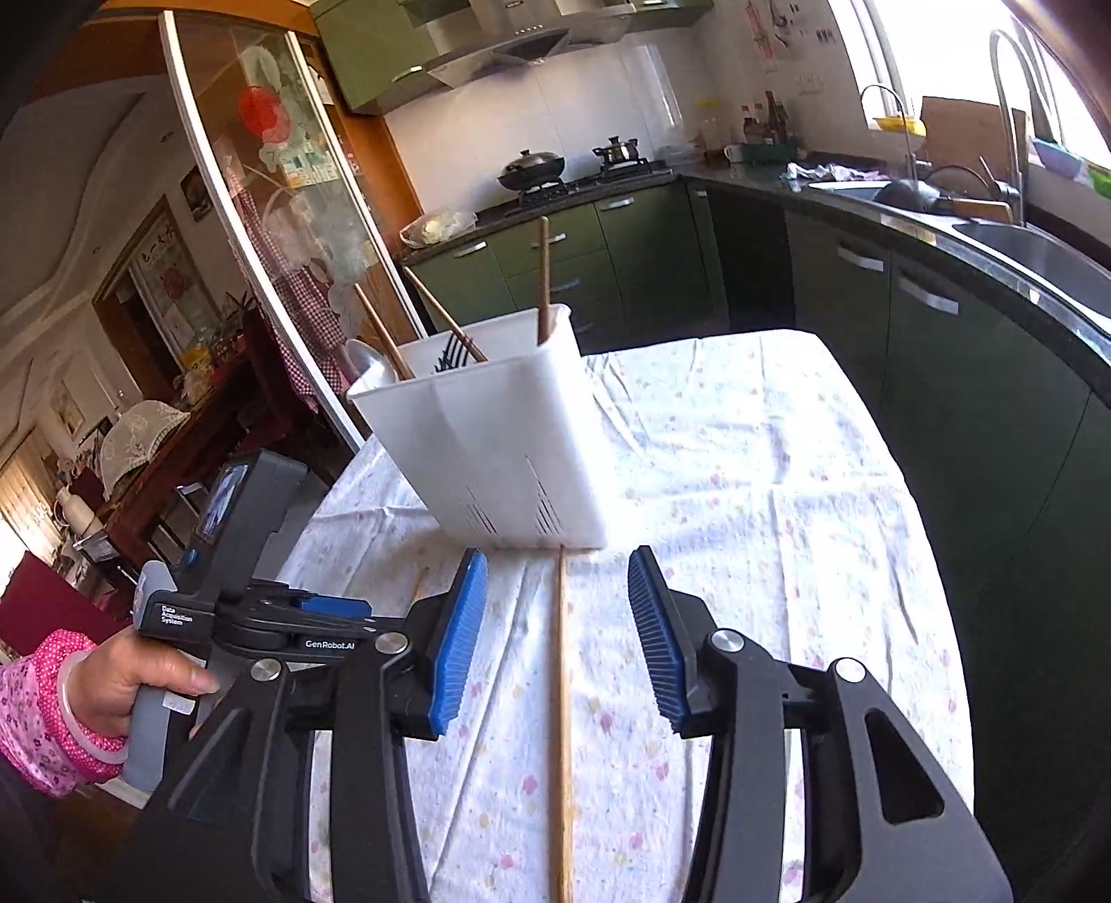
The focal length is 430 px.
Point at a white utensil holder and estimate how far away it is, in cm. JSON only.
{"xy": [503, 446], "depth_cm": 24.6}
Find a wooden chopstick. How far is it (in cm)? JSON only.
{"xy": [469, 343], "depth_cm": 25.6}
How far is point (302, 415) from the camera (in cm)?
165.9
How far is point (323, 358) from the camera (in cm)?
117.8
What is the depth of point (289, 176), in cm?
101.4
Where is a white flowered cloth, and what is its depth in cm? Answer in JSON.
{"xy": [765, 490], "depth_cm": 28.1}
